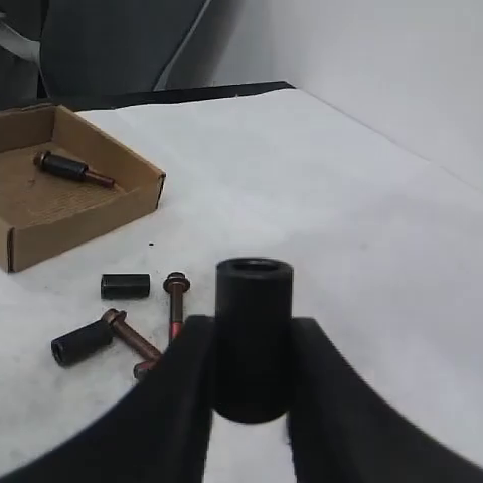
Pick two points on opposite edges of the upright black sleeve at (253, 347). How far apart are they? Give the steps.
Real size ≈ 3.6 cm
Edges: (252, 423), (255, 258)
Size in pixels = √((255 - 252)² + (423 - 258)²) = 165 px
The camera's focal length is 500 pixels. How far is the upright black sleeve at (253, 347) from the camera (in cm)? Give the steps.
Distance = focal length × real size / size in pixels = 500 × 3.6 / 165 = 10.9 cm
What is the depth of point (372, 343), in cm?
38.7
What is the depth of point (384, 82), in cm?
74.8
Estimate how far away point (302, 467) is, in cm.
9.7
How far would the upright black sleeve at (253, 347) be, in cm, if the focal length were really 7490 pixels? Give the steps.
Distance = focal length × real size / size in pixels = 7490 × 3.6 / 165 = 163.4 cm
